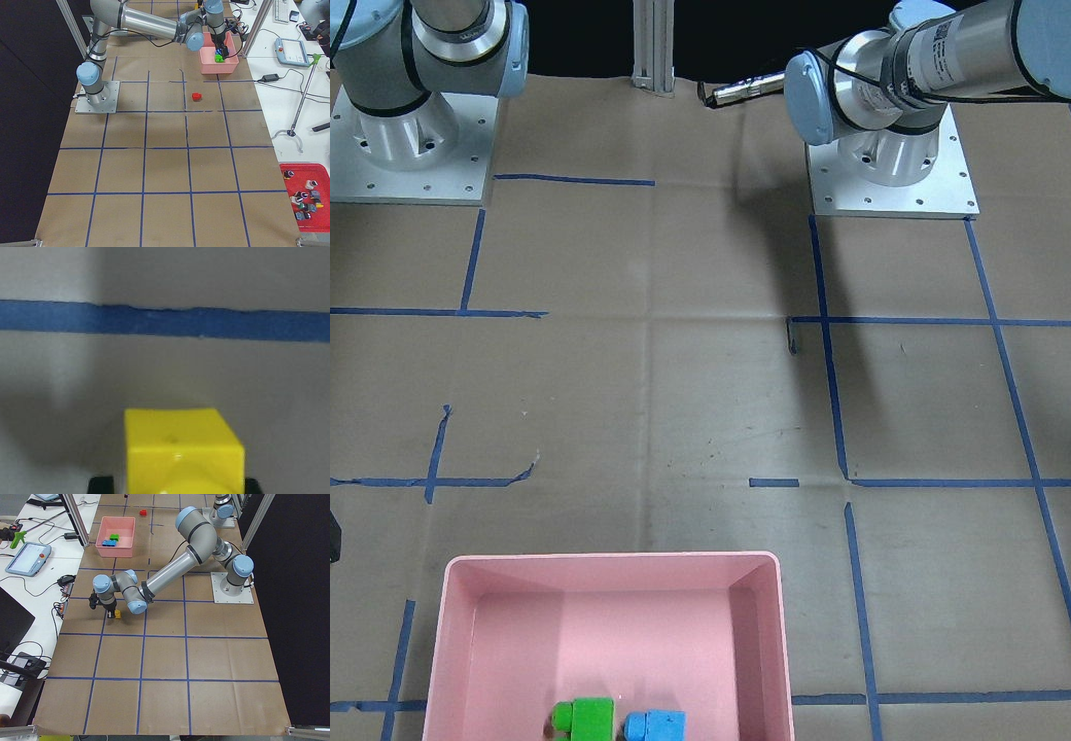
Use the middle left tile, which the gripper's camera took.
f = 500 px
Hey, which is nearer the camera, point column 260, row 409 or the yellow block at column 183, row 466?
The yellow block at column 183, row 466
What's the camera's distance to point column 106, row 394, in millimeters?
166 millimeters
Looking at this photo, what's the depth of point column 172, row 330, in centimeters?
16.4 centimeters
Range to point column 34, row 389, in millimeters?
164 millimeters
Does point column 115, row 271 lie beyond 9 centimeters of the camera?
Yes
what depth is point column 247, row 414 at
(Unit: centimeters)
17.2 centimeters
